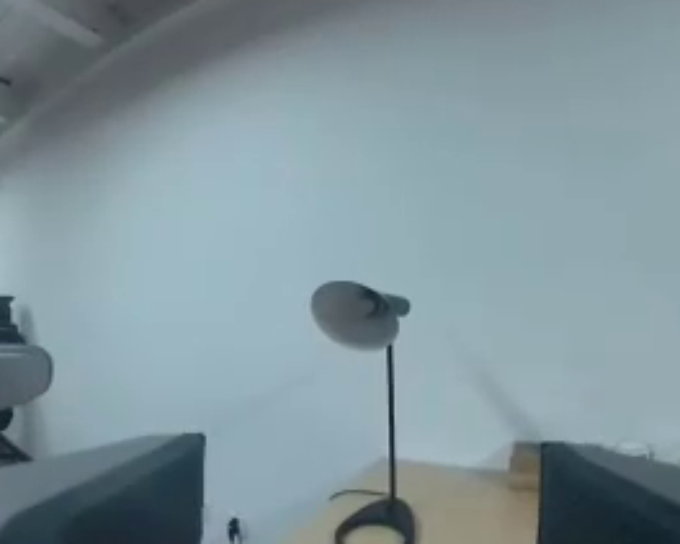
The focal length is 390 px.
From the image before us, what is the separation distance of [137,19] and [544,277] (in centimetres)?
243.3

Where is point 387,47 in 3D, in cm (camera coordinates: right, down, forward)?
(15.4, -74.8, 118.0)

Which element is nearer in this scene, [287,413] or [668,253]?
[668,253]

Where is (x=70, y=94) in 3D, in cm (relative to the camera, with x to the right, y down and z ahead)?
(-191.6, -123.7, 231.5)

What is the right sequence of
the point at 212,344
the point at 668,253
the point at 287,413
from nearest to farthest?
the point at 668,253 < the point at 287,413 < the point at 212,344

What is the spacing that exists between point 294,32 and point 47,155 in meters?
2.17

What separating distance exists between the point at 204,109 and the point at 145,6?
1029 millimetres

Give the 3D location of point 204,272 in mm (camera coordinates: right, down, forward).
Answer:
(-517, 2, 1454)

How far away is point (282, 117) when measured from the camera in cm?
135.3

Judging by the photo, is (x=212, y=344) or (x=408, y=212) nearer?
(x=408, y=212)

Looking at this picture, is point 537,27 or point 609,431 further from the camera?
point 537,27

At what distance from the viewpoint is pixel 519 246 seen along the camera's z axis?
0.94 m

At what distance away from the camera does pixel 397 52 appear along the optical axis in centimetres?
116.1

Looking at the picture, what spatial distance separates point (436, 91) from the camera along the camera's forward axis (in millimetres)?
1085

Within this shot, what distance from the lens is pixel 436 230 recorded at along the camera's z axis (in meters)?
1.05

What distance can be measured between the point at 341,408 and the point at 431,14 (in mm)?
1291

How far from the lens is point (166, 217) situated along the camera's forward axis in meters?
1.60

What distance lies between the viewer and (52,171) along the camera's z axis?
2.28 meters

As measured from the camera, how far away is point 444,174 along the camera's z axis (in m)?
1.05

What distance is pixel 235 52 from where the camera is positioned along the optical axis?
152.8cm

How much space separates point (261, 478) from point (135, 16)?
247.1 centimetres

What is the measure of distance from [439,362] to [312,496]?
23.68 inches

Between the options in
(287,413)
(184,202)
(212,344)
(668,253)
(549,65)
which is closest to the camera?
(668,253)
